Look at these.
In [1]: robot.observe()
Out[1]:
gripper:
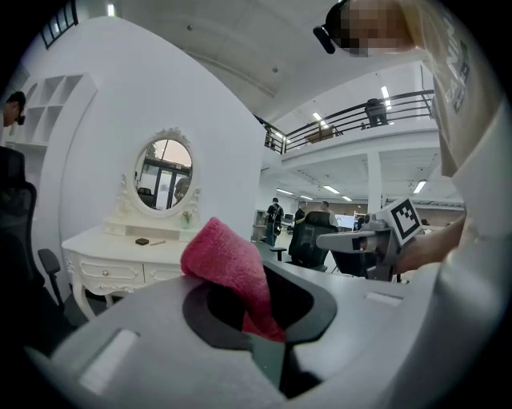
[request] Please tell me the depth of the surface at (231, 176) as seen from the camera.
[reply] 1180 mm
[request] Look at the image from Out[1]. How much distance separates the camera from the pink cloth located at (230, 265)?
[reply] 60 mm
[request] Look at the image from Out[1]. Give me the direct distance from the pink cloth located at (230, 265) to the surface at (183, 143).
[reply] 1139 mm
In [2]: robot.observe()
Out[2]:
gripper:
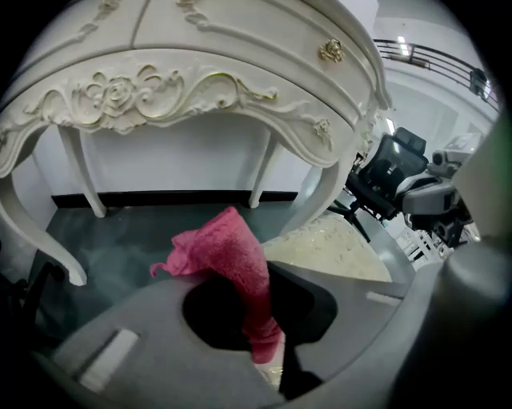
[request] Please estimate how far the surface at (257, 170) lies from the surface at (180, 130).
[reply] 465 mm
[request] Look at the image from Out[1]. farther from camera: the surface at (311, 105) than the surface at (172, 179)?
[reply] Yes
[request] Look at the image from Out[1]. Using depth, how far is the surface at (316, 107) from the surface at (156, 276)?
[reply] 5785 mm
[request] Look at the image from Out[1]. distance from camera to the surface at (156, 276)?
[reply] 469 mm
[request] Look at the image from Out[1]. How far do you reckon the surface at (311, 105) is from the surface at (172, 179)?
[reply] 5204 mm
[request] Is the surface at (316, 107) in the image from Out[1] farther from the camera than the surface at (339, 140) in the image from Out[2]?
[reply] Yes
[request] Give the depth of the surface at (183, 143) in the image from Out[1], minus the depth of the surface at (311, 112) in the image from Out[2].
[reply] 751 mm
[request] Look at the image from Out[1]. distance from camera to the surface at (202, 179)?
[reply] 1008 mm
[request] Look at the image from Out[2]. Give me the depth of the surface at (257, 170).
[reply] 723 mm
